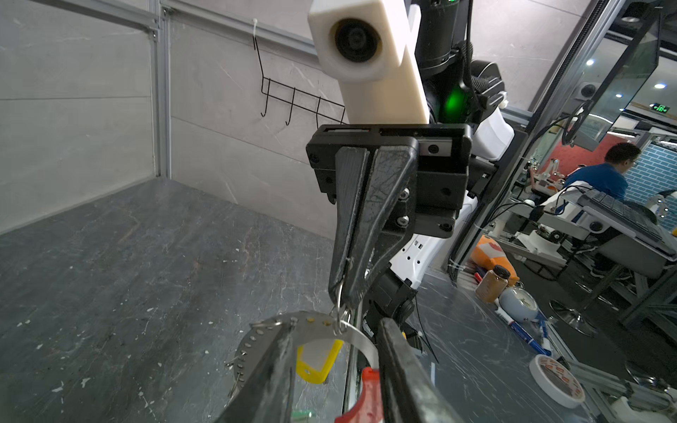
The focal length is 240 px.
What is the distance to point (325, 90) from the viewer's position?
66.1cm

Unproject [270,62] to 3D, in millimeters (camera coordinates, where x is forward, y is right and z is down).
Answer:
(659, -188, -358)

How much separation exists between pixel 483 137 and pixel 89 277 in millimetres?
704

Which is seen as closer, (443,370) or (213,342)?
(213,342)

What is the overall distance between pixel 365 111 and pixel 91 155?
788 millimetres

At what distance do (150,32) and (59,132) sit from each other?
0.333 meters

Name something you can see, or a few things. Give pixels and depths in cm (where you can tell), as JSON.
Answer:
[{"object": "dark table", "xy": [127, 274], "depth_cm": 46.2}, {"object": "small wire ring", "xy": [344, 318]}, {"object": "keyring", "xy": [314, 325]}, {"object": "red segment", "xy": [365, 399], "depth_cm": 11.0}, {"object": "yellow key", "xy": [316, 362]}]

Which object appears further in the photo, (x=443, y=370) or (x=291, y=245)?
(x=291, y=245)

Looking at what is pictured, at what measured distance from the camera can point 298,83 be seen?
666 mm

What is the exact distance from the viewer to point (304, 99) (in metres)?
0.679

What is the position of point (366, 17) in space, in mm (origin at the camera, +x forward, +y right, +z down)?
(82, 10, -60)

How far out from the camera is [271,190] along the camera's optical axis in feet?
2.650

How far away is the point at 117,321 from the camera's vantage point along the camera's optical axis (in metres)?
0.388

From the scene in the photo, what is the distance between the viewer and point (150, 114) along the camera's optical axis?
725mm

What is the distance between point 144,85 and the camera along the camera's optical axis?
2.226ft

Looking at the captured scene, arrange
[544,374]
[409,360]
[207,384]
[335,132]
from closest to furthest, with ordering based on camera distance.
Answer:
[409,360]
[335,132]
[207,384]
[544,374]

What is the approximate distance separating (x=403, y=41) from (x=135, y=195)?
0.828m

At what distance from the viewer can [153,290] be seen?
449 mm
